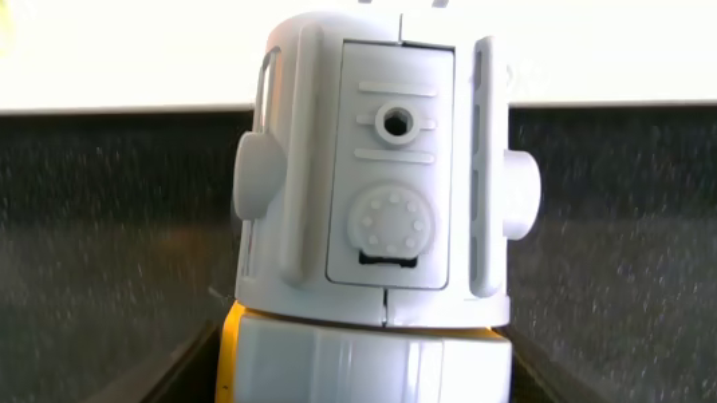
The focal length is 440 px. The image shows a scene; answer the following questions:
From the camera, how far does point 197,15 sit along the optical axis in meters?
0.194

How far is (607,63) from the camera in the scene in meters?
0.196

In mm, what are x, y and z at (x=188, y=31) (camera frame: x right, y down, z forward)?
(-76, -76, 190)

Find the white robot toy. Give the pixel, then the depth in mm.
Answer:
[383, 177], 72 mm

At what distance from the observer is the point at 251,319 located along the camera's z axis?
0.069 m

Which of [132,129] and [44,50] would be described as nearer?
[44,50]

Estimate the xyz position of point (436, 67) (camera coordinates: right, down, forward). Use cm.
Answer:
(1.3, -2.3, 7.7)

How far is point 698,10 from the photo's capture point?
0.684 ft

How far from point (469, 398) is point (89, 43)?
204mm

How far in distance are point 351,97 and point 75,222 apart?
0.246m

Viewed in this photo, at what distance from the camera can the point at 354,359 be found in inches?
2.59

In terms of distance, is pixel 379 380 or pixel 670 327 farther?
pixel 670 327

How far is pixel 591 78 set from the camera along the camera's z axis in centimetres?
19.3

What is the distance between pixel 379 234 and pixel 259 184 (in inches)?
0.90

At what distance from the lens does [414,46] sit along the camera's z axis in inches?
3.05

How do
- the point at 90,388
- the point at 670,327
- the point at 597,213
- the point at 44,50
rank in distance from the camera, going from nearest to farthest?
the point at 44,50 < the point at 90,388 < the point at 670,327 < the point at 597,213

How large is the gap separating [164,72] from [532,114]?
0.233 meters

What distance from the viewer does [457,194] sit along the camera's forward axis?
0.241ft
